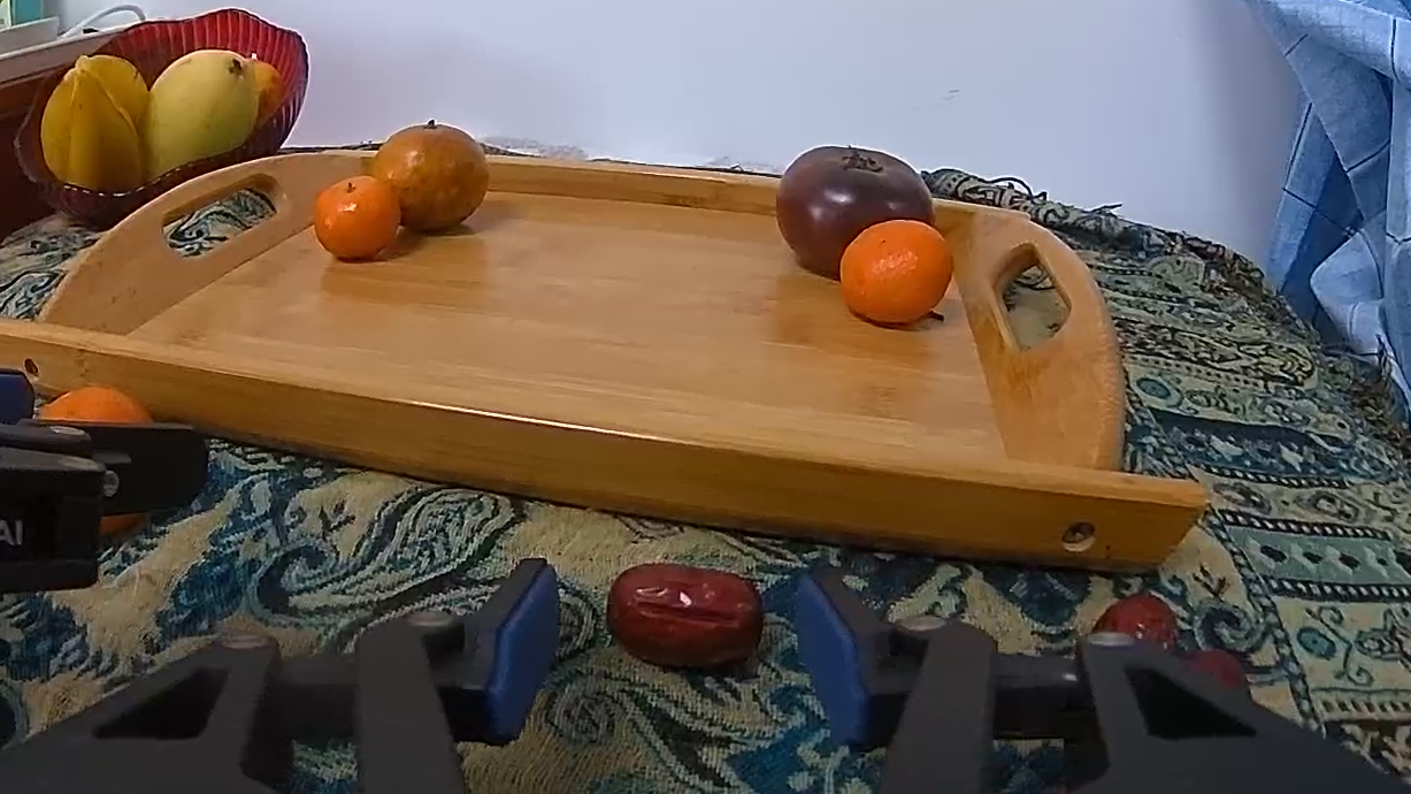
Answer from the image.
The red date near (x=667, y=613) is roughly 0.02 m across.
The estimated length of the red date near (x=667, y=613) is 0.03 m.
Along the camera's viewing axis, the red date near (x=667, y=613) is 0.16 m out.
